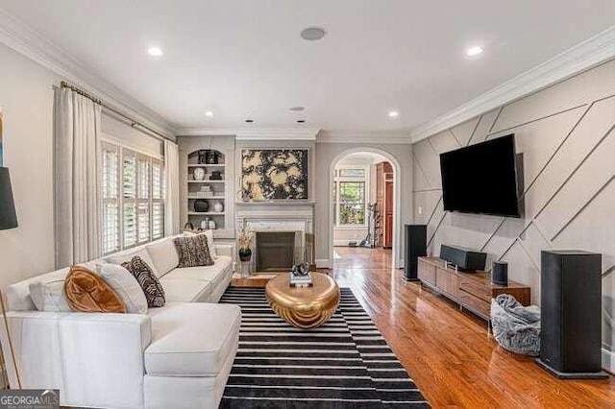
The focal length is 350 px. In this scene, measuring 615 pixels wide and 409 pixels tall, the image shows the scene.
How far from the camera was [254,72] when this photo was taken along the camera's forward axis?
354 centimetres

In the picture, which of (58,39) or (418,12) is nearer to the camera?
(418,12)

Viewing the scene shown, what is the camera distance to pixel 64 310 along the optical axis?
232cm

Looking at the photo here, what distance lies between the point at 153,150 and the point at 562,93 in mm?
5350

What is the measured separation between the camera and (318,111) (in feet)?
17.0

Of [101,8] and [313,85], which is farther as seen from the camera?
[313,85]

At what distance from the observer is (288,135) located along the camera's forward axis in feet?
21.1

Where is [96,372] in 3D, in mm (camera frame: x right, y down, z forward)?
(-1338, 1070, 2195)

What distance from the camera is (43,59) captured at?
2.95 m

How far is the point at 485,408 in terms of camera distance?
231 cm

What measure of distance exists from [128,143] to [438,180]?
15.8 ft

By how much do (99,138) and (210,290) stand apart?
6.65ft

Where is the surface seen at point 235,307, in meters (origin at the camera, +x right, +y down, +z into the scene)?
(-0.61, 0.88, 2.93)

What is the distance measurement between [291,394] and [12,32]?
11.0 feet

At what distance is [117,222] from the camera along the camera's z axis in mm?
4352

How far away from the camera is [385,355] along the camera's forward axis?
3074 millimetres

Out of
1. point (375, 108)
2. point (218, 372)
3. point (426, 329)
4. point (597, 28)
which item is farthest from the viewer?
point (375, 108)

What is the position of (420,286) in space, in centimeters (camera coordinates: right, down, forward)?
(182, 132, 557)

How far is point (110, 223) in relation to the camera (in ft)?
13.8

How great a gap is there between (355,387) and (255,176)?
4.59 meters

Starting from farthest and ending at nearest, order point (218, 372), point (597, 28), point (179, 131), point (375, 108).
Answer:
point (179, 131) > point (375, 108) > point (597, 28) > point (218, 372)

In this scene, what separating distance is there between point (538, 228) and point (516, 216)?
251mm

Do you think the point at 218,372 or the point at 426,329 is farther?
the point at 426,329
